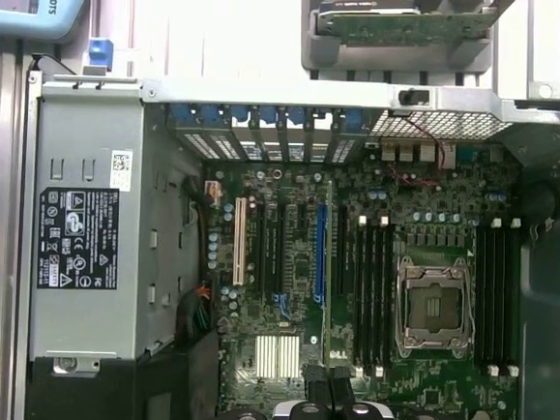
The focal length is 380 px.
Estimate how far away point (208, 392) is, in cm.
32.3
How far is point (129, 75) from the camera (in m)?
0.27
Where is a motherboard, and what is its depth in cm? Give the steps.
Pixel: (371, 266)
Edges: (212, 287), (514, 290)
Size in the image = √((514 − 212)² + (290 − 287)²) = 302 px
Actual size ≈ 30.9 cm
Distance from the camera = focal length × actual size / size in the image = 380 × 30.9 / 302 = 38.9 cm
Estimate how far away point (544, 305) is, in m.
0.36
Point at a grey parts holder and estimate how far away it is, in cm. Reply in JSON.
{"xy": [324, 50], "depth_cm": 39.3}
